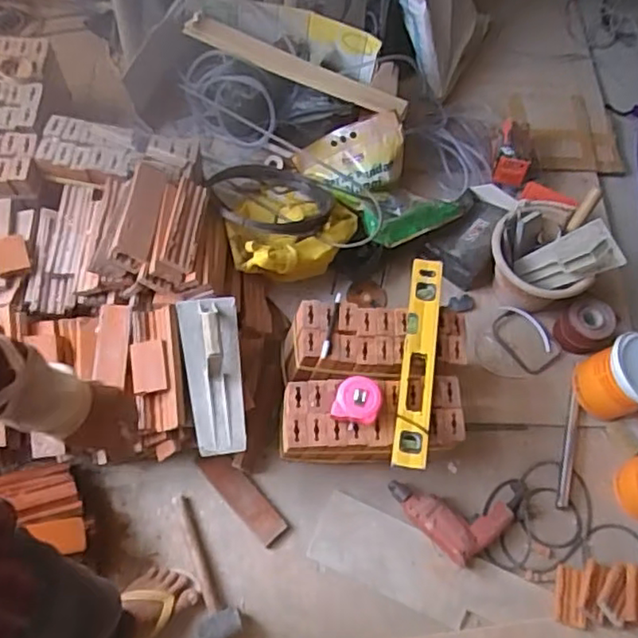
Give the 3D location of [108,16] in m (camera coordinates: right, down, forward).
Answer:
(-0.580, -0.835, 1.715)

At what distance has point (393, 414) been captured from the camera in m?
1.188

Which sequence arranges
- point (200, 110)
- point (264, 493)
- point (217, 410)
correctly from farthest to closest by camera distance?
1. point (200, 110)
2. point (264, 493)
3. point (217, 410)

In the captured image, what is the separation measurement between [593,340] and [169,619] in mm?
1107

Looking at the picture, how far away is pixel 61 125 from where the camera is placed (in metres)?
1.406

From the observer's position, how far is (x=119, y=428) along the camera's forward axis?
640 mm

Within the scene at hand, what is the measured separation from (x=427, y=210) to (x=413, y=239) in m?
0.079

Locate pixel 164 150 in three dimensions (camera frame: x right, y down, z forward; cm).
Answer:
(-34.7, -37.8, 139.6)

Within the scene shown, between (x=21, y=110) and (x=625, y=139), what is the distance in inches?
64.74

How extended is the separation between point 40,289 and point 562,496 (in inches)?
47.46

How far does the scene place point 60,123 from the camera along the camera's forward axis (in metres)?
1.407

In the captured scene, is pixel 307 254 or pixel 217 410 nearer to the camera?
pixel 217 410

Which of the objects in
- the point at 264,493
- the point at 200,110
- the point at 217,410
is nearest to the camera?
the point at 217,410

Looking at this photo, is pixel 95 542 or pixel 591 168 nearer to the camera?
pixel 95 542

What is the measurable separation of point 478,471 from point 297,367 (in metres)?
0.480

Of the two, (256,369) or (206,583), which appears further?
(256,369)

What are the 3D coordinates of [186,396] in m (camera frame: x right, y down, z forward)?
(-0.255, 0.149, 1.196)

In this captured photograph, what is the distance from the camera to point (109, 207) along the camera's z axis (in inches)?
53.19

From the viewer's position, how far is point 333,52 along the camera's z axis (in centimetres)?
163.9

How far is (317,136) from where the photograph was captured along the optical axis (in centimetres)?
159.6

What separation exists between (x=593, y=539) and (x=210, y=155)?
133.5cm

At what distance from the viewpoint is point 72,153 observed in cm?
140.0

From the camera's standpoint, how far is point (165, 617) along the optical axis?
3.843ft
